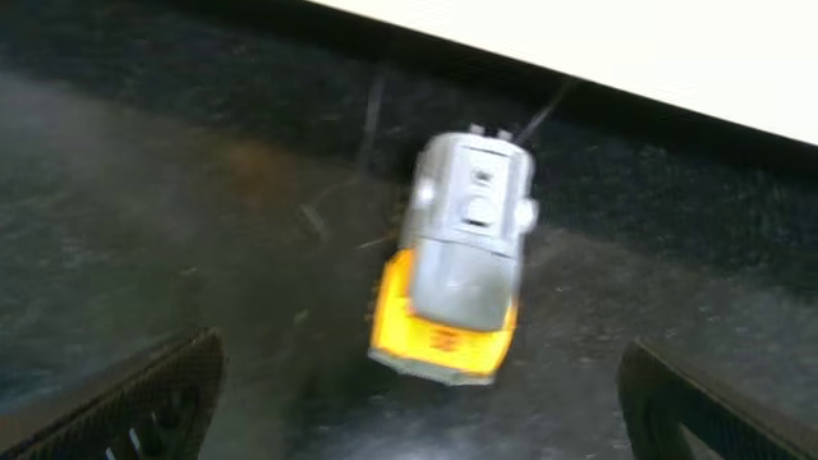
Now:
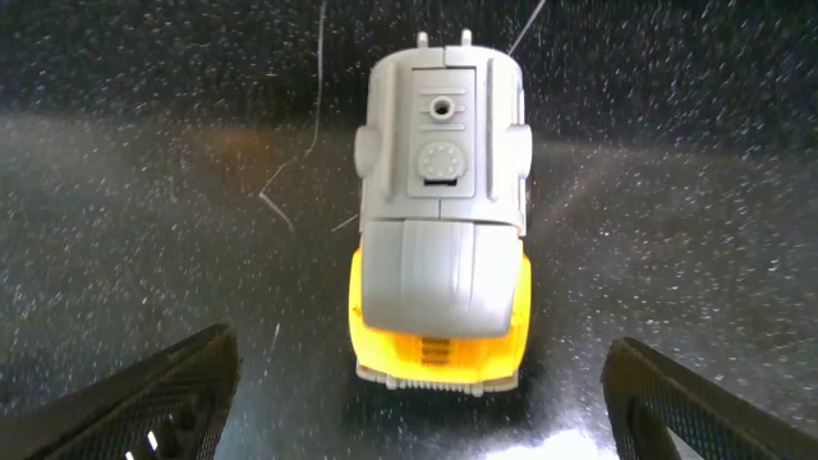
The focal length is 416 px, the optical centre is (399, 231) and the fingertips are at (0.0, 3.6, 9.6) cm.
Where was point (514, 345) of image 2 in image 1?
[495, 350]
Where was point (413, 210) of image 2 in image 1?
[454, 237]
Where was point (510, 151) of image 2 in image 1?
[521, 213]
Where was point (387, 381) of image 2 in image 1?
[396, 364]
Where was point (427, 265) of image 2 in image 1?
[460, 274]
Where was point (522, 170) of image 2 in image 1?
[523, 228]
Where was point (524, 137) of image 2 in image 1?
[530, 207]
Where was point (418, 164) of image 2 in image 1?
[464, 208]
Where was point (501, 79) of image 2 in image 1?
[521, 167]
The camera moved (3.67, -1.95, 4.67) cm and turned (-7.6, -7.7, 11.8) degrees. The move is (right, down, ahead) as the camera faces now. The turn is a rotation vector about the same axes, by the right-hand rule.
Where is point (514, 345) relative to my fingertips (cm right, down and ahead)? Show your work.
Same point in image 1: (495, 350)
Lens distortion: small
Without the rotation = (495, 350) rotated by (7.6, 7.7, -11.8) degrees = (570, 268)
Shift in y = 268 − 345 = -77 px
Pixels from centre = 268 − 231 = 37 px
Depth = (focal length × move down − pixels from centre × move ahead) ÷ shift = (416 × (-1.95) − 37 × 4.67) ÷ (-77) = (-811.2 − 172.79) ÷ (-77) = -983.99 ÷ (-77) = 12.8 cm
Right of the camera = (x − centre x) × depth ÷ focal length = (514 − 399) × 12.8 ÷ 416 = 3.5 cm
Down from the camera = (y − centre y) × depth ÷ focal length = (345 − 231) × 12.8 ÷ 416 = 3.5 cm
From the fingertips = (right, down, depth) − fingertips = (3.5, 3.5, 12.8) − (0.0, 3.6, 9.6) = (3.5, -0.1, 3.2) cm
Between the fingers? no
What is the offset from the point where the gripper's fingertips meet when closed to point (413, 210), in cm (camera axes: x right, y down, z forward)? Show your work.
Same point in image 1: (454, 237)
Lens distortion: small
Without the rotation = (454, 237) rotated by (7.6, 7.7, -11.8) degrees = (507, 164)
Shift in x = 507 − 413 = 94 px
Pixels from centre = 507 − 399 = 108 px
Depth = (focal length × move right − pixels from centre × move ahead) ÷ shift = (416 × 3.67 − 108 × 4.67) ÷ 94 = (1526.72 − 504.36) ÷ 94 = 1022.36 ÷ 94 = 10.9 cm
Right of the camera = (x − centre x) × depth ÷ focal length = (413 − 399) × 10.9 ÷ 416 = 0.4 cm
Down from the camera = (y − centre y) × depth ÷ focal length = (210 − 231) × 10.9 ÷ 416 = -0.6 cm
From the fingertips = (right, down, depth) − fingertips = (0.4, -0.6, 10.9) − (0.0, 3.6, 9.6) = (0.4, -4.2, 1.3) cm
Between the fingers? no
